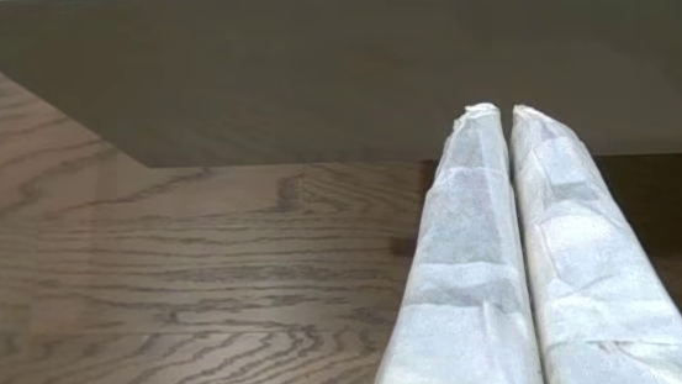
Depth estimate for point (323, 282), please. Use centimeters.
89.1 cm.
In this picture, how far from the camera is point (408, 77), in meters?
0.374 m.
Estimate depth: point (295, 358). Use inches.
34.4 in.
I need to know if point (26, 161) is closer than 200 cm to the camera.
Yes.
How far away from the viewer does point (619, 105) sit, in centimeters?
39.5 cm.
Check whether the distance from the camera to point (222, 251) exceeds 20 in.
Yes.
